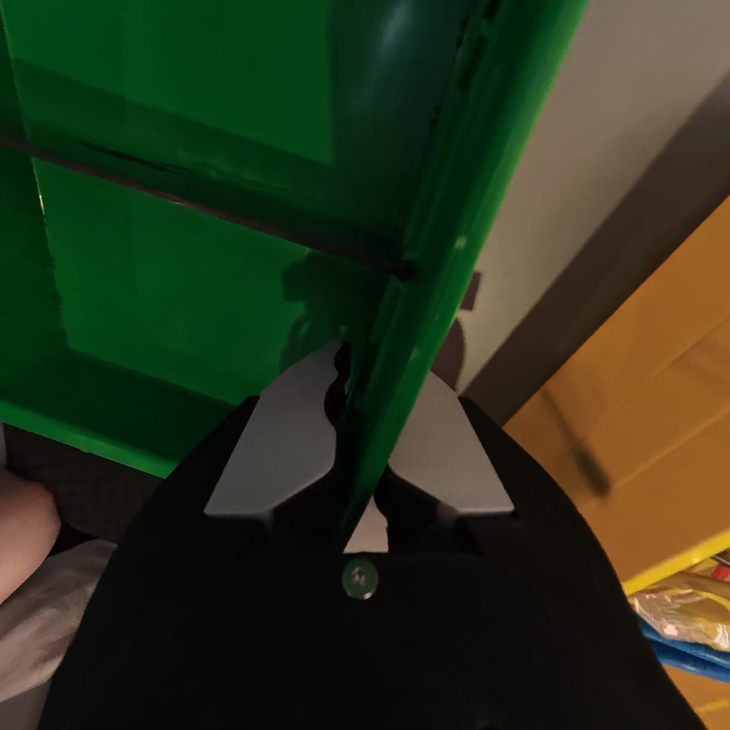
Is pixel (330, 634) further away from the camera than pixel (315, 200)? (yes/no) No
Compared with pixel (714, 402), is pixel (358, 210) farther from the camera? (yes/no) Yes
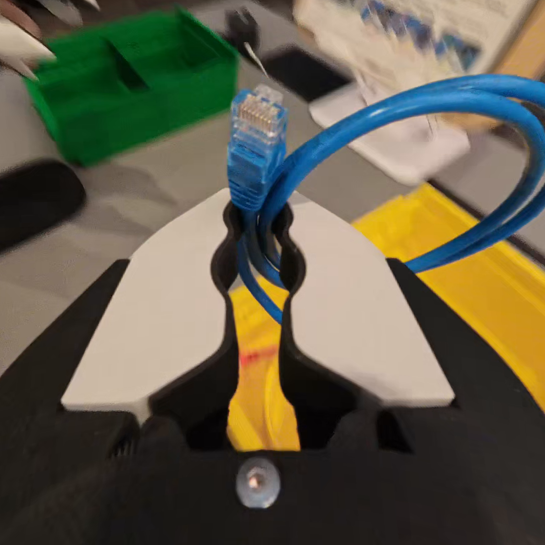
Is pixel (21, 315) further away from the camera than pixel (391, 308)? (yes/no) Yes
Compared with pixel (35, 381), is pixel (401, 235) farther from the camera? (yes/no) Yes
